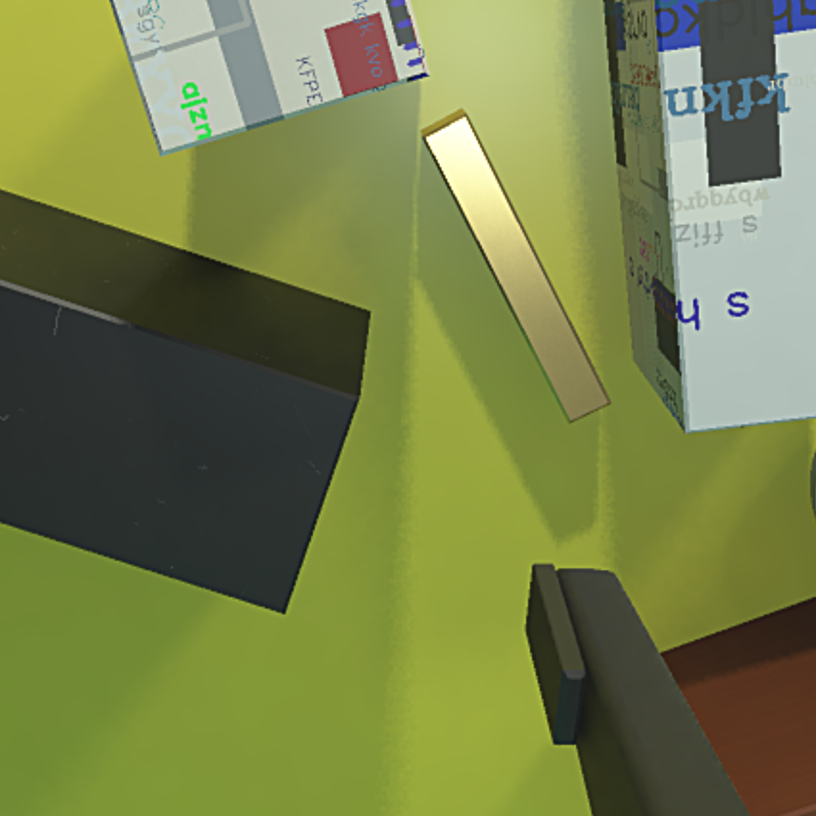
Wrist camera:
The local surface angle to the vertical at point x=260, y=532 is 90°.
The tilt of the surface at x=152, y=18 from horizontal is 0°.
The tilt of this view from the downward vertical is 17°.
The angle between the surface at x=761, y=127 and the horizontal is 0°.
